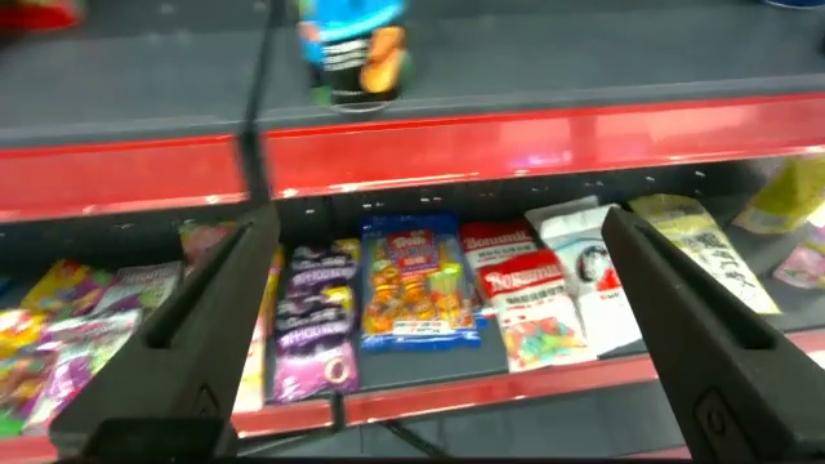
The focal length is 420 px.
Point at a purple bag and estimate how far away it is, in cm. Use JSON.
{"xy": [316, 321], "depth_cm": 58.8}
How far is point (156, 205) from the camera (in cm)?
24.4
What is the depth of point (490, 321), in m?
0.603
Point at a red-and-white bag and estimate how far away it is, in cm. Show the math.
Location: (529, 290)
Endpoints: (517, 257), (551, 363)
Size in pixels = sqrt((551 - 517)^2 + (363 - 257)^2) = 111 px
Real size ≈ 15.9 cm
Depth = focal length * real size / size in pixels = 420 * 15.9 / 111 = 60.2 cm
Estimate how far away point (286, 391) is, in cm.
52.8
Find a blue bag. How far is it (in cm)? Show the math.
Location: (413, 279)
Endpoints: (362, 284), (470, 280)
Size in pixels = sqrt((470 - 362)^2 + (284 - 280)^2) = 108 px
Real size ≈ 15.9 cm
Depth = focal length * real size / size in pixels = 420 * 15.9 / 108 = 61.8 cm
